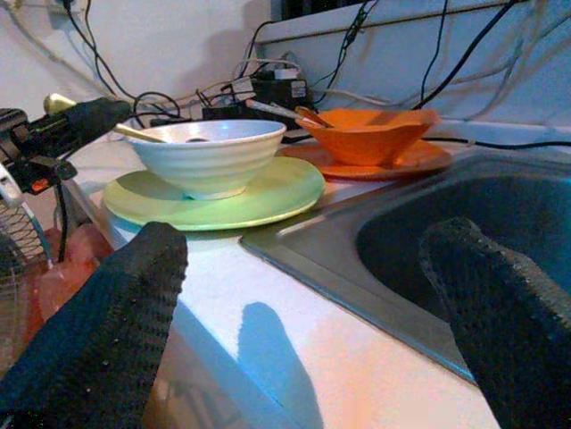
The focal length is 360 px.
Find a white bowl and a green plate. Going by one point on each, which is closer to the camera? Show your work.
White bowl: pixel (215, 169), depth ≈ 31.1 cm
Green plate: pixel (290, 185), depth ≈ 37.1 cm
Compare the depths: 31.1 < 37.1
Closer to the camera: white bowl
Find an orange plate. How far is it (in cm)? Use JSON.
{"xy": [423, 158], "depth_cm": 45.3}
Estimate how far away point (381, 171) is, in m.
0.431
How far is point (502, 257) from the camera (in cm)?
7.3
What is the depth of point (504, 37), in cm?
49.3
